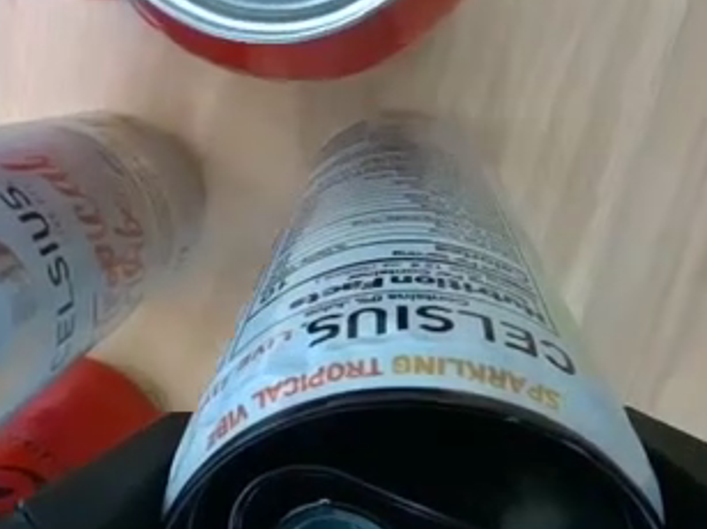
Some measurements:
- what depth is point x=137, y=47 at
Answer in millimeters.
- Roughly 222mm
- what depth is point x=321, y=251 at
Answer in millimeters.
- Roughly 106mm
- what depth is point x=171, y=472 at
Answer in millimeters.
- Roughly 79mm
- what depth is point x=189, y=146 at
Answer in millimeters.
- Roughly 227mm
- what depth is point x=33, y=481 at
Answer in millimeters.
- Roughly 180mm
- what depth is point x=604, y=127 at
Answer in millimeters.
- Roughly 214mm
